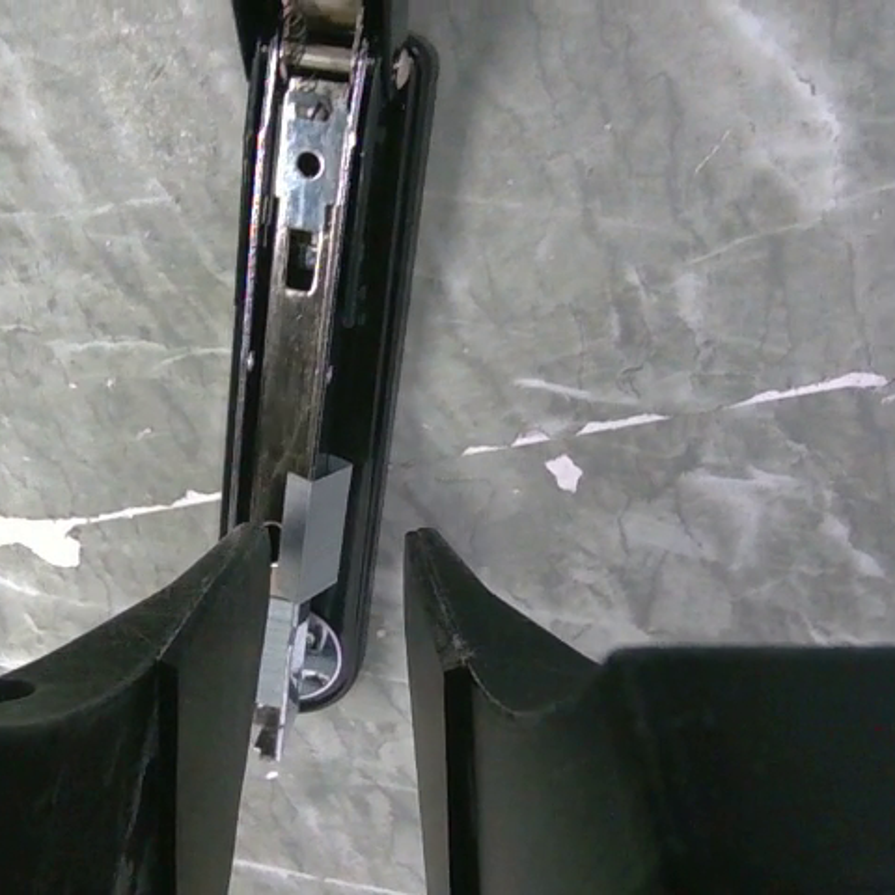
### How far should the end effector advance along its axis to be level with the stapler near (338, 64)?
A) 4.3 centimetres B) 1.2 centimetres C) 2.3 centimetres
A

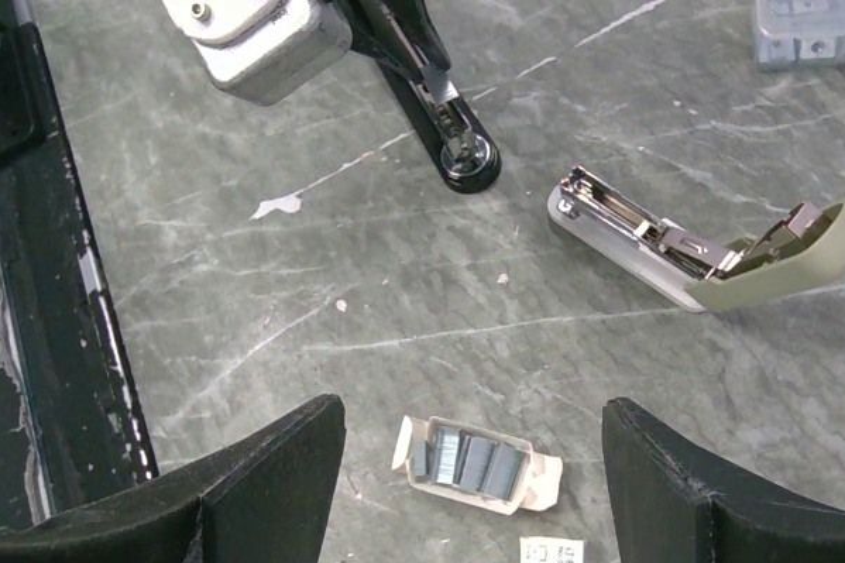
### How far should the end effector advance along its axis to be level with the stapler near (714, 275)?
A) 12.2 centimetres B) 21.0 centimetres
A

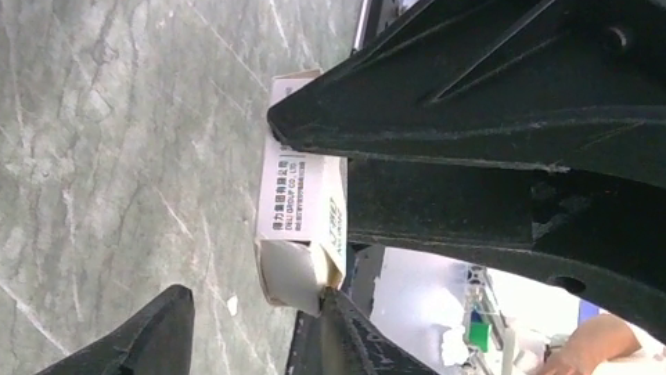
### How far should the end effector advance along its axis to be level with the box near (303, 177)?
1.8 centimetres

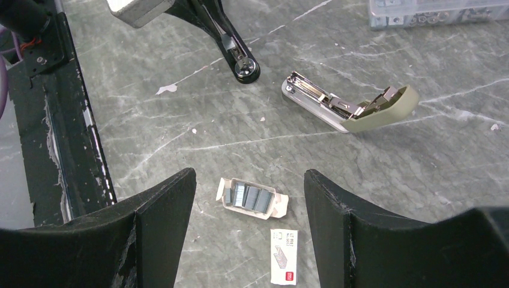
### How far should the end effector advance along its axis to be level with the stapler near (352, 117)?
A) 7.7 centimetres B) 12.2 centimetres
B

